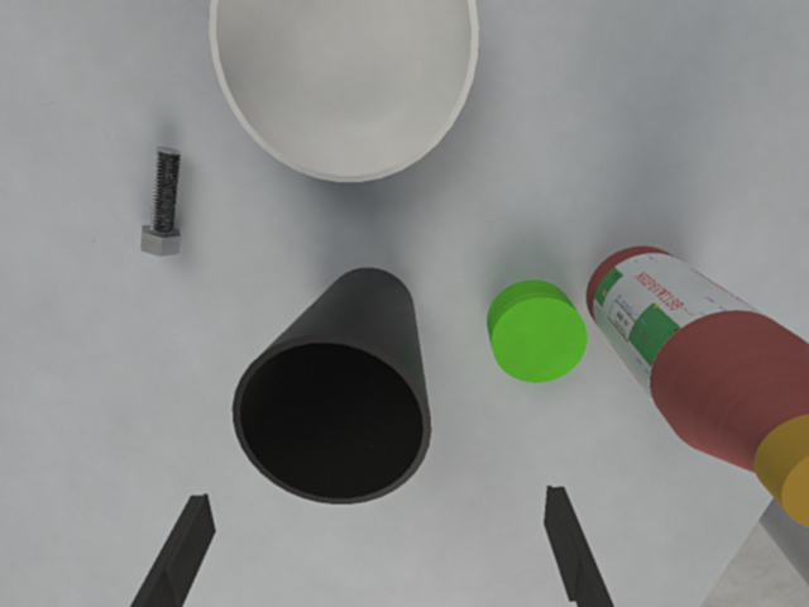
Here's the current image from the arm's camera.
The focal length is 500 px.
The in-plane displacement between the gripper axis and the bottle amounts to 10.9 centimetres right and 1.6 centimetres up.
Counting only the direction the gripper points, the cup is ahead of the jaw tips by 11.8 centimetres.
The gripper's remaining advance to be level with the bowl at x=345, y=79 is 16.5 centimetres.
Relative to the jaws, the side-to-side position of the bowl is 2.2 centimetres left.
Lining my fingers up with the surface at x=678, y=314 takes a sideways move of 11.3 centimetres right.
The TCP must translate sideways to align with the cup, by 2.6 centimetres left.
